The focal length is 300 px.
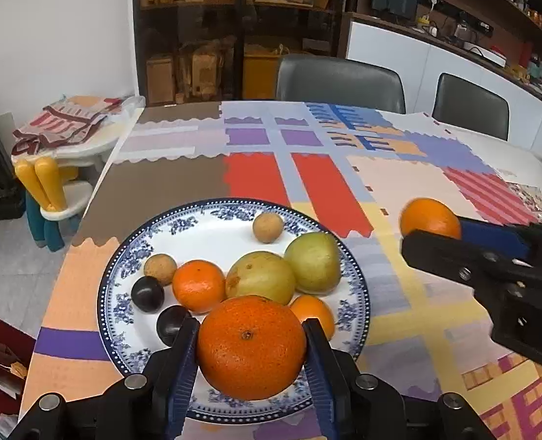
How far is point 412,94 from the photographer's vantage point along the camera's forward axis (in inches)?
46.04

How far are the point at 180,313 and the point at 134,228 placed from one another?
0.135 meters

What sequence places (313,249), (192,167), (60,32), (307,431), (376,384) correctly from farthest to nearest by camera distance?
(60,32) → (192,167) → (313,249) → (307,431) → (376,384)

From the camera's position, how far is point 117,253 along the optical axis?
236 mm

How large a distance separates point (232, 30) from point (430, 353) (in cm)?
132.3

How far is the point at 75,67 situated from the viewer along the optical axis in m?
1.166

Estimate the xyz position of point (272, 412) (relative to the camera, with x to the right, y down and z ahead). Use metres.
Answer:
(0.002, 0.114, 0.152)

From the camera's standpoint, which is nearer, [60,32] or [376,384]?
[376,384]

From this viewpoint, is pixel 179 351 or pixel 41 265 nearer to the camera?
pixel 179 351

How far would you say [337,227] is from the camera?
0.313 metres

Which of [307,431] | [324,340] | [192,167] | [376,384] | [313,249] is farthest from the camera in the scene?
[192,167]

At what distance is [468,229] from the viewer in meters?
0.137

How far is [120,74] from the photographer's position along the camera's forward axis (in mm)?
1268

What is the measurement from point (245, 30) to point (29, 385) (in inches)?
55.22

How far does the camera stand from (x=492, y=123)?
84.9 cm

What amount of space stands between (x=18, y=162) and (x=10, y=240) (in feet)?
2.036

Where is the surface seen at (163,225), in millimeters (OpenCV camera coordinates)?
(-102, 4, 272)

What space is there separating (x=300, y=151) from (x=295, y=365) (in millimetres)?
384

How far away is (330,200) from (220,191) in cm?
13.0

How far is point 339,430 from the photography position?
62mm

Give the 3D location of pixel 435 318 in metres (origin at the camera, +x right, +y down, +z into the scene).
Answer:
(0.151, 0.085, 0.231)

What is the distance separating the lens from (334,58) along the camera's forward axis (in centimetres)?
68.0

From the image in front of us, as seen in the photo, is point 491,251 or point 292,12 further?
point 292,12
